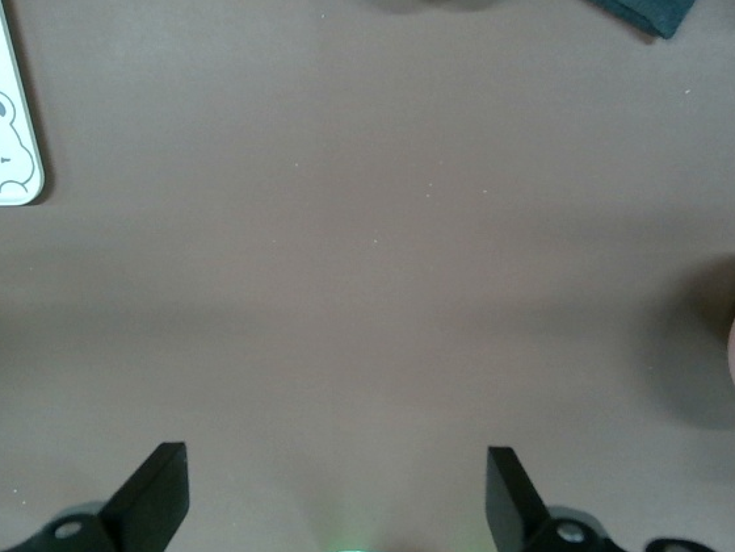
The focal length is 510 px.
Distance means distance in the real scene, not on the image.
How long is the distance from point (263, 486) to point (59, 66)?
510 millimetres

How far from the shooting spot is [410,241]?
51.1 cm

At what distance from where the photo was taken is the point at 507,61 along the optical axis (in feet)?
1.476

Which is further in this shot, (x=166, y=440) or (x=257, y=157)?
(x=166, y=440)

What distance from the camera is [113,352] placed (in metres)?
0.583

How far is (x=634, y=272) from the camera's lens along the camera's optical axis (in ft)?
1.648

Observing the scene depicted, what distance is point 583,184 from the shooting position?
0.479 m

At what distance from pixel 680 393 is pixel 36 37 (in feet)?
2.437

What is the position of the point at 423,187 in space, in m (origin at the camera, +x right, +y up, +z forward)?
(0.054, 0.086, 0.493)

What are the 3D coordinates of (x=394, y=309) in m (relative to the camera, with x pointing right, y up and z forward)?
(0.029, -0.035, 0.537)

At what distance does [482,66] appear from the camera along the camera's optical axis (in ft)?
1.487

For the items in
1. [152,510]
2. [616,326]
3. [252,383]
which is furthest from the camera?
[252,383]

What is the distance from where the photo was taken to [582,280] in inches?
20.07

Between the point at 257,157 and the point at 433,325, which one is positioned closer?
the point at 257,157

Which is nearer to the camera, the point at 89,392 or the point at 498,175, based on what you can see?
the point at 498,175

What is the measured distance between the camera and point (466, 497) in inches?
23.96

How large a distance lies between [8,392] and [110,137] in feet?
1.144

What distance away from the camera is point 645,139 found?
462mm

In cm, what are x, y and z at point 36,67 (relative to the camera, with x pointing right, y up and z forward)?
(-31.8, 20.0, 48.6)

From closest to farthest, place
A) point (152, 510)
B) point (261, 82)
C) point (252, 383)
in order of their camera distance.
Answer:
point (152, 510)
point (261, 82)
point (252, 383)

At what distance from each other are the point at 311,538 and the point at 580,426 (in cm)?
36.3

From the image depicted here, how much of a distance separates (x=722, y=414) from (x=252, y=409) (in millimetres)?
523

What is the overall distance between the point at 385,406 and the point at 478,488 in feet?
0.511
